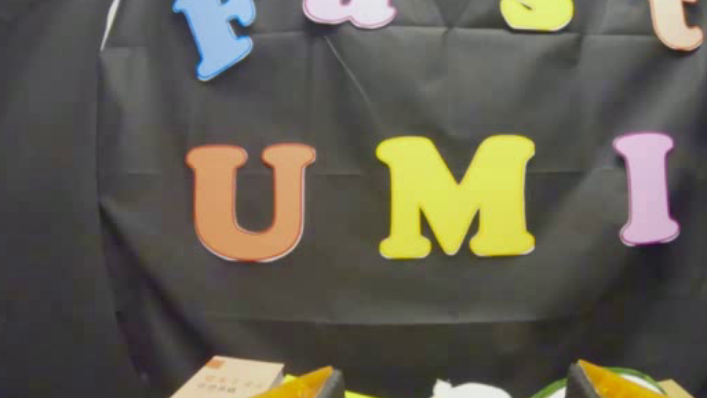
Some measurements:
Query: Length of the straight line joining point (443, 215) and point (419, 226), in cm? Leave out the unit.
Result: 5.8
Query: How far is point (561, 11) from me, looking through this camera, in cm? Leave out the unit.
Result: 90.4
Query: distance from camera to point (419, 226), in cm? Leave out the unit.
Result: 96.2
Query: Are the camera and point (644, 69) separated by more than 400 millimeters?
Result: Yep
